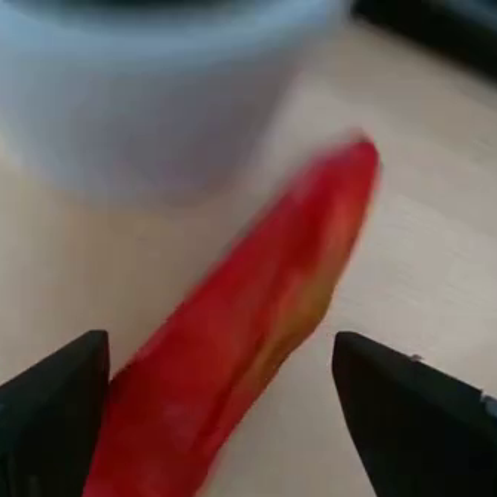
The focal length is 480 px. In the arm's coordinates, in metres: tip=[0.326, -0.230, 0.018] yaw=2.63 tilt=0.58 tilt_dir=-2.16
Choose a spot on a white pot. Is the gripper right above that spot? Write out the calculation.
White pot: at (129, 98)
Going straight down, the gripper lands at: (222, 348)
Offset right in the picture ≈ -0.023 m
Offset up in the picture ≈ 0.053 m
Picture right, in the arm's axes = (cos(yaw), sin(yaw)) = (cos(2.63), sin(2.63)) = (-0.872, 0.490)
Picture up, in the arm's axes = (-sin(yaw), cos(yaw)) = (-0.490, -0.872)
Move = offset right × picture right + offset up × picture up = -0.023 × (-0.872, 0.490) + 0.053 × (-0.490, -0.872) = (-0.006, -0.057) m
Target = tip + move = (0.326, -0.230) + (-0.006, -0.057) = (0.320, -0.287) m
Distance to move = √((-0.006)² + (-0.057)²) = 0.057 m
Lined up (within 0.02 m)? 0.057 ≥ 0.02, so no
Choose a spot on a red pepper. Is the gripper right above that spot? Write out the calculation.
Red pepper: at (195, 377)
Going straight down, the gripper lands at: (222, 348)
Offset right in the picture ≈ -0.007 m
Offset up in the picture ≈ -0.006 m
Picture right, in the arm's axes = (cos(yaw), sin(yaw)) = (cos(2.63), sin(2.63)) = (-0.872, 0.490)
Picture up, in the arm's axes = (-sin(yaw), cos(yaw)) = (-0.490, -0.872)
Move = offset right × picture right + offset up × picture up = -0.007 × (-0.872, 0.490) + (-0.006) × (-0.490, -0.872) = (0.009, 0.002) m
Target = tip + move = (0.326, -0.230) + (0.009, 0.002) = (0.335, -0.228) m
Distance to move = √(0.009² + 0.002²) = 0.009 m
Lined up (within 0.02 m)? 0.009 < 0.02, so yes
